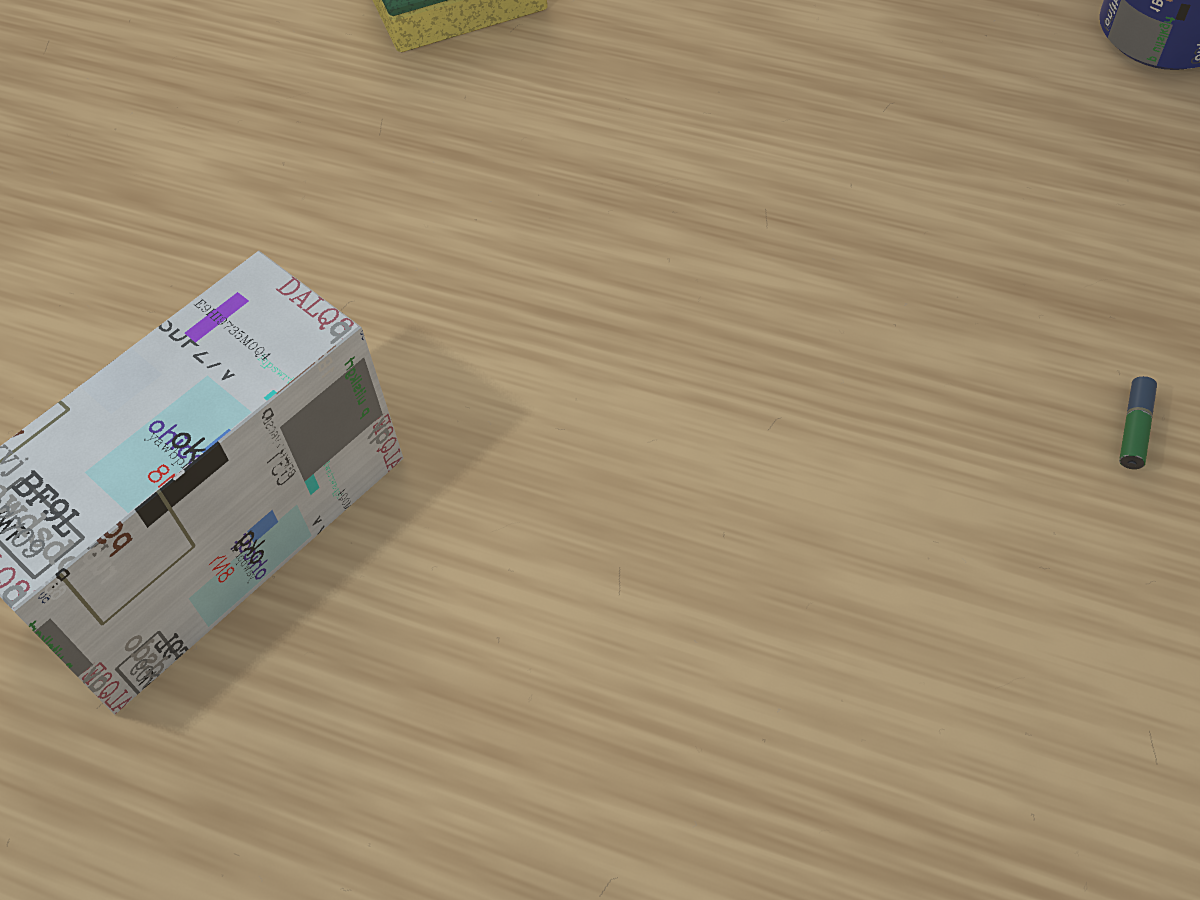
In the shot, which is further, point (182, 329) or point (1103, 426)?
point (1103, 426)

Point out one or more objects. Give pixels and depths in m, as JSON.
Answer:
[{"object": "battery", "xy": [1138, 423], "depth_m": 0.549}]

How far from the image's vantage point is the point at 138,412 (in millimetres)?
472

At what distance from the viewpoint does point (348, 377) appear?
502mm

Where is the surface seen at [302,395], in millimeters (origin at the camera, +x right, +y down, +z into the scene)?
(-113, -21, 485)

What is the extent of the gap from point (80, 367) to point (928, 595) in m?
0.401

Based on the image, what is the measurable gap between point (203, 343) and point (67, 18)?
372mm

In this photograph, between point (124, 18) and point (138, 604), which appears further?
point (124, 18)

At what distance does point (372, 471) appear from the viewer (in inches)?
21.81

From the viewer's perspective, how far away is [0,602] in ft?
1.766

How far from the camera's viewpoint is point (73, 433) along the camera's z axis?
1.534 ft

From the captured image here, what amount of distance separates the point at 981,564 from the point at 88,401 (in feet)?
1.173

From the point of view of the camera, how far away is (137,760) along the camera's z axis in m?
0.497

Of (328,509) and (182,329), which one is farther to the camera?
(328,509)

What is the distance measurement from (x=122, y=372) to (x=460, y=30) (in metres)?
0.331

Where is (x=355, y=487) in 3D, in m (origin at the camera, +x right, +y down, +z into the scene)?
(-0.105, 0.016, 0.551)

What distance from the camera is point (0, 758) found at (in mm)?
500

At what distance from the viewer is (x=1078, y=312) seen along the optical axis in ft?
1.958
